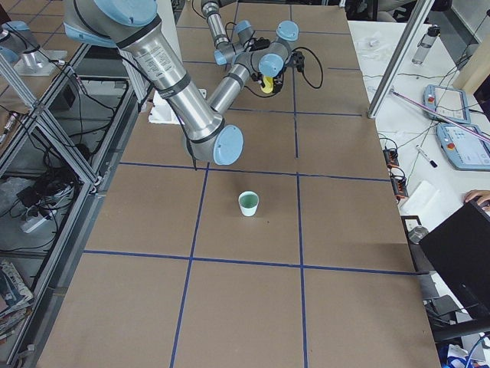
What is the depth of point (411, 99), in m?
1.676
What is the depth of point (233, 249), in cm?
104.2
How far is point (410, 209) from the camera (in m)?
1.234
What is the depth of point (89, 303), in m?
0.935
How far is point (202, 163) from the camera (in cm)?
126.7
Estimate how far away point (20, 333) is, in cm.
153.0
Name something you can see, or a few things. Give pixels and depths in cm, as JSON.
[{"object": "aluminium frame post", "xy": [422, 13], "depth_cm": 101.5}, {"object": "silver reacher grabber tool", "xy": [450, 119], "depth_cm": 151.9}, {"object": "clear water bottle", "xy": [425, 44], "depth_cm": 182.6}, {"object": "white folded paper towel", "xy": [426, 200], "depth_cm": 126.4}, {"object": "stack of magazines", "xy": [16, 299], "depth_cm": 152.2}, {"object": "black laptop computer", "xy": [458, 250], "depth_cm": 83.1}]
